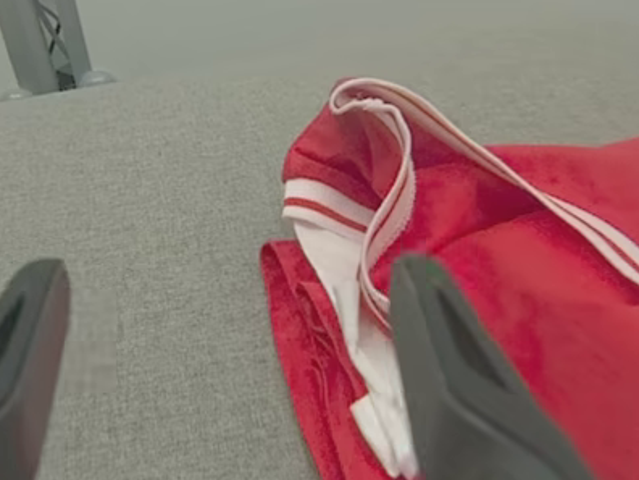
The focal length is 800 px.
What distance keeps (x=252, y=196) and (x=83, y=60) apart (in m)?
0.466

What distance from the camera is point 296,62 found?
439mm

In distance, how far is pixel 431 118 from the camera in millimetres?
244

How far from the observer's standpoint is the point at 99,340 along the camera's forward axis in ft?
0.840

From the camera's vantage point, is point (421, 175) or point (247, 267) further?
point (247, 267)

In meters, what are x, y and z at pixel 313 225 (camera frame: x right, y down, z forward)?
(-0.003, -0.005, 0.265)

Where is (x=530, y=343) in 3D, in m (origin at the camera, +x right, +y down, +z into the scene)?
(0.050, 0.025, 0.202)

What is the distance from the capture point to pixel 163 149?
357mm

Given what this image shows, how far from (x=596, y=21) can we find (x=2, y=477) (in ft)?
1.508

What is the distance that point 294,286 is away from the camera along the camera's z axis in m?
0.255

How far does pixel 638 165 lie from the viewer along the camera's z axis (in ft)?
0.851

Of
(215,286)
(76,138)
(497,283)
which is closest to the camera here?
(497,283)

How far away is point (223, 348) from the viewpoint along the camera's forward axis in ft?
0.829

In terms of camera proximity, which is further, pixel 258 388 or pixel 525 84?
pixel 525 84

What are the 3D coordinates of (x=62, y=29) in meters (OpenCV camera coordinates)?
(-0.234, -0.190, 0.695)

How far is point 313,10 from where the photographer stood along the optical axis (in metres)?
0.738

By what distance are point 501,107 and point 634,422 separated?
22.5cm

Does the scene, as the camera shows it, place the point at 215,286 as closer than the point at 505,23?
Yes

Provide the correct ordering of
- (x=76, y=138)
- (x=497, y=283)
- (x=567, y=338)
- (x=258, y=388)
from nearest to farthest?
1. (x=567, y=338)
2. (x=497, y=283)
3. (x=258, y=388)
4. (x=76, y=138)

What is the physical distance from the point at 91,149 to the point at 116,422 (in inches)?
6.71

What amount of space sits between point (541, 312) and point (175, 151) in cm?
20.3

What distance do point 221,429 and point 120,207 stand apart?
124 millimetres

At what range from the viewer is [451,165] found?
25.3cm
